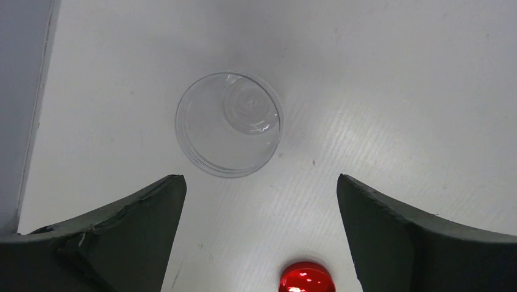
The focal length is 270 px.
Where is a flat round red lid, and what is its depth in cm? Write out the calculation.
Position in the image: (306, 278)
Opposite edges: (281, 276), (330, 276)
Size in pixels = 330 - 281 = 49 px
Actual size ~ 5.5 cm
Depth = focal length * actual size / size in pixels = 270 * 5.5 / 49 = 30.3 cm
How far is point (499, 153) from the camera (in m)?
0.25
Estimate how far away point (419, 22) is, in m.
0.23
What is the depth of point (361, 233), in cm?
11.3
